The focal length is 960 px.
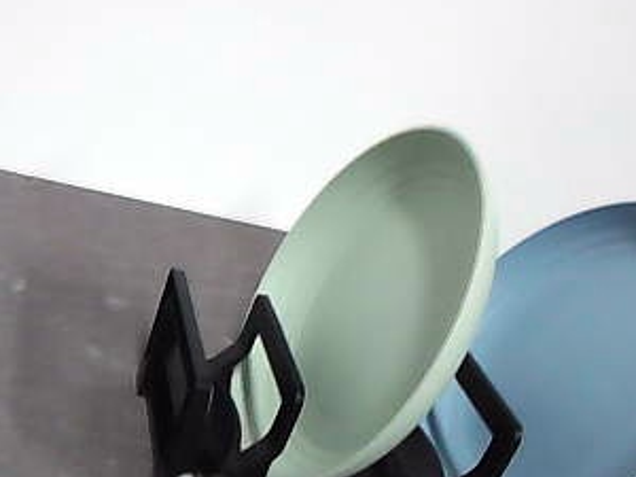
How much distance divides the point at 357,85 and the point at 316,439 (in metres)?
0.416

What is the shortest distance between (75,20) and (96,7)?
1.9 centimetres

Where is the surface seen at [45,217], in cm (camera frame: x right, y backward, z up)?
(-20.8, -72.4, 1.7)

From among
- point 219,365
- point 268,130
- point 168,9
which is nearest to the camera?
point 219,365

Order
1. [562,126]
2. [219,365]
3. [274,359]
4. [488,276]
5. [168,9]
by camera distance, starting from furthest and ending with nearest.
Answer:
1. [562,126]
2. [168,9]
3. [219,365]
4. [274,359]
5. [488,276]

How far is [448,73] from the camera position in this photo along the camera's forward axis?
838 mm

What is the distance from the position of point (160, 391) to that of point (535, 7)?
19.08 inches

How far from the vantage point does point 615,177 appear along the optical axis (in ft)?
2.996

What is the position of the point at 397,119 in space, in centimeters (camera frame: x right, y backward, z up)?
(6.6, -84.7, 10.1)

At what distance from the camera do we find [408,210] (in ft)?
1.748

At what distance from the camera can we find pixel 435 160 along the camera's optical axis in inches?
20.25

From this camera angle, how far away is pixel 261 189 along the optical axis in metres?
0.849

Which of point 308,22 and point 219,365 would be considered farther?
point 308,22

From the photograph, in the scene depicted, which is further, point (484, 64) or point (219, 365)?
point (484, 64)

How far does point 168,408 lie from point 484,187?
0.193m

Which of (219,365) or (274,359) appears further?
(219,365)

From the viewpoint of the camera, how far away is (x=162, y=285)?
687 millimetres

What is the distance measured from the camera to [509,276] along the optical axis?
614 mm

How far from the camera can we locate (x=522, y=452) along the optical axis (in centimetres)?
52.9

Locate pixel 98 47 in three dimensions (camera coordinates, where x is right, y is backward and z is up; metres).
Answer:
(-0.174, -0.765, 0.152)

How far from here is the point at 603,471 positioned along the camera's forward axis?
1.592ft

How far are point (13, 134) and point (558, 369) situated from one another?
1.538 ft

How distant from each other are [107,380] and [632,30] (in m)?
0.549
